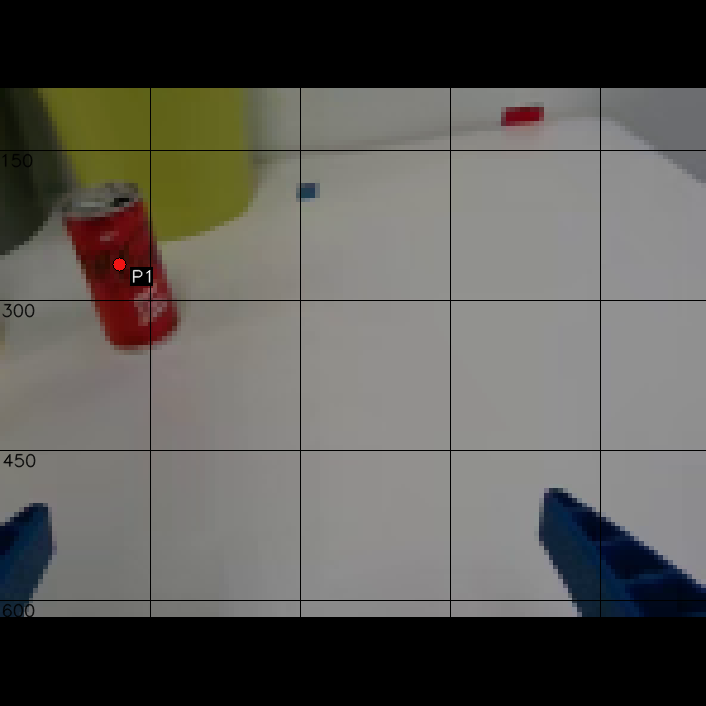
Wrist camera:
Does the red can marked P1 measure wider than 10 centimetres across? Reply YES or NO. NO.
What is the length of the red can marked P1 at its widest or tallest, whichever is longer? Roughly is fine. About 11 centimetres.
